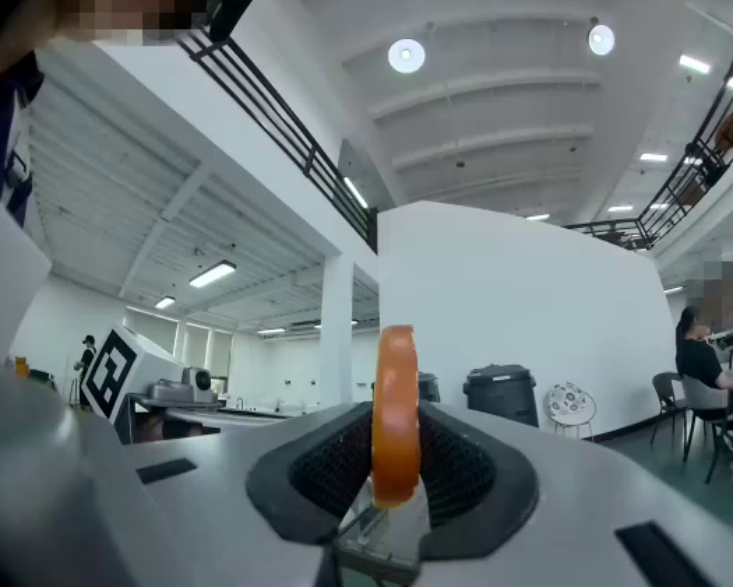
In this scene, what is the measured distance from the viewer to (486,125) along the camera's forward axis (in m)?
3.871

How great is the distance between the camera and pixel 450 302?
8.114 feet

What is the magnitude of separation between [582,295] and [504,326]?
3.500 ft

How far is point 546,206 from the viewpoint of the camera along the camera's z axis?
18.318 ft

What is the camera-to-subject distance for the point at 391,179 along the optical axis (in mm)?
4993

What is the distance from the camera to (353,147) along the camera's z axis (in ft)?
12.529

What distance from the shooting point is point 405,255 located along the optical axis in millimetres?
3003

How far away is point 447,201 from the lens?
245.51 inches

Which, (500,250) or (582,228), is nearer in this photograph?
(500,250)

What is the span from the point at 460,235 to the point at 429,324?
4.367ft

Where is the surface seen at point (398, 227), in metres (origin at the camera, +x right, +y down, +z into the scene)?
(0.495, -1.056, 3.231)

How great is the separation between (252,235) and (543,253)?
3.532 metres

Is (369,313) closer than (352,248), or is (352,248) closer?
(352,248)

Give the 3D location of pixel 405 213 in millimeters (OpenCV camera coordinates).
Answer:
(614, -1311, 3263)

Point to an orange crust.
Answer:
(393,417)

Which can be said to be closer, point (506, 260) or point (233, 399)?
point (506, 260)

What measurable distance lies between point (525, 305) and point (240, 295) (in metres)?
4.470

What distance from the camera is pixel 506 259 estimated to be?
2.299m
